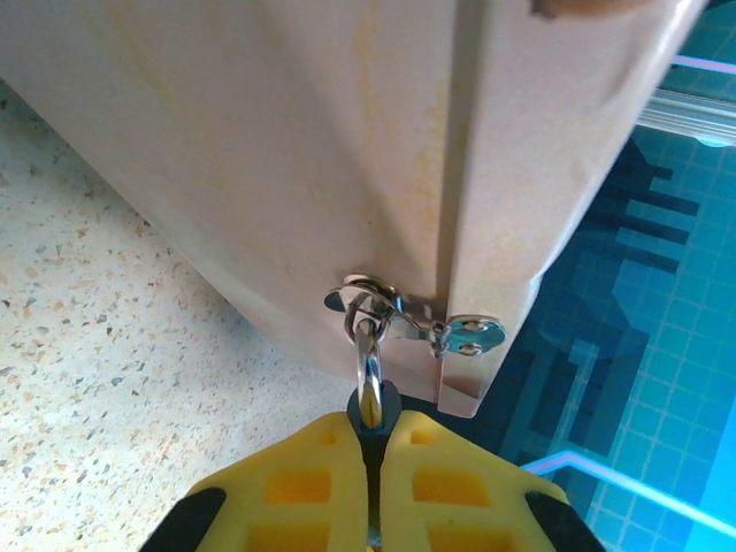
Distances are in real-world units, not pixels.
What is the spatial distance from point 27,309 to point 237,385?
12.4 centimetres

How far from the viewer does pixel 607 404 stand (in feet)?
1.956

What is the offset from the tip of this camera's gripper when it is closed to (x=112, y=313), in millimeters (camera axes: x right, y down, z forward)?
(-80, -23, 43)

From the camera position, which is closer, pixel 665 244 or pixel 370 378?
pixel 370 378

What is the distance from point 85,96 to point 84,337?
80mm

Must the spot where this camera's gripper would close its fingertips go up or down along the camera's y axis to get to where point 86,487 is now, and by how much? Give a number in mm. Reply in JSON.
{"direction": "down", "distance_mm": 38}

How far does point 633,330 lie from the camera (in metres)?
0.605

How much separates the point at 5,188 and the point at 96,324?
0.160 feet

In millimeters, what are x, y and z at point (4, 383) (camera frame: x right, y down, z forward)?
(-92, 27, 112)

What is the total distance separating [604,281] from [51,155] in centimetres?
66.3

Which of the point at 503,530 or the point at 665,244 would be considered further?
the point at 665,244

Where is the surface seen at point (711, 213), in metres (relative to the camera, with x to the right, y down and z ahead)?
(0.471, -0.085, 0.607)

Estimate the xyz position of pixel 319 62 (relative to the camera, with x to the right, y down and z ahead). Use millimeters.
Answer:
(-6, -25, 52)

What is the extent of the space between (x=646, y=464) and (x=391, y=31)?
0.691 meters

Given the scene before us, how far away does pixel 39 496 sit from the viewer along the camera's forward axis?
0.135 metres

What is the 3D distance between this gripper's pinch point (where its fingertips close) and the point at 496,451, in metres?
0.594

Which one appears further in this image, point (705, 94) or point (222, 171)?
point (705, 94)

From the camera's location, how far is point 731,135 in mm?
602

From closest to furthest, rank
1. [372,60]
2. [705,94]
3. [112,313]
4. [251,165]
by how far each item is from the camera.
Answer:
1. [372,60]
2. [251,165]
3. [112,313]
4. [705,94]

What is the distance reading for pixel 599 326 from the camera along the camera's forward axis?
617 mm

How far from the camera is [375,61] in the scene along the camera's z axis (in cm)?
4.9

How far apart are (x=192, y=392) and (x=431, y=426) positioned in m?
0.140

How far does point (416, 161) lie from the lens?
0.059 metres

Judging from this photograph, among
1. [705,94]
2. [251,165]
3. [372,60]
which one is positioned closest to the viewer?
[372,60]

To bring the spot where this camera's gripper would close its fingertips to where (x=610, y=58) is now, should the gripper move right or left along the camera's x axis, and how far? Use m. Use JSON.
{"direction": "right", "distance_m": 0.021}

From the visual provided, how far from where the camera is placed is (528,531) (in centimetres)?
5.3

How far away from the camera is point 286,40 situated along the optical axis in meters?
0.051
